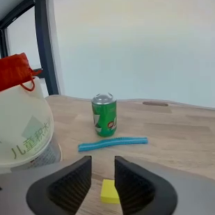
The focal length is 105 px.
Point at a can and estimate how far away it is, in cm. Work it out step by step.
Position in the image: (104, 115)
Edge pixels: (92, 115), (116, 115)
Apparent size = 116 − 92 = 24 px
Real size ≈ 6.1 cm
Depth = focal length × real size ÷ apparent size = 105 × 6.1 ÷ 24 = 26.7 cm
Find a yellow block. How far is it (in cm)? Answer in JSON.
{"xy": [107, 191], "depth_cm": 13.5}
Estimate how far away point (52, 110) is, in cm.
49.6
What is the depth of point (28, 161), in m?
0.129
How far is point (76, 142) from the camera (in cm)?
28.5
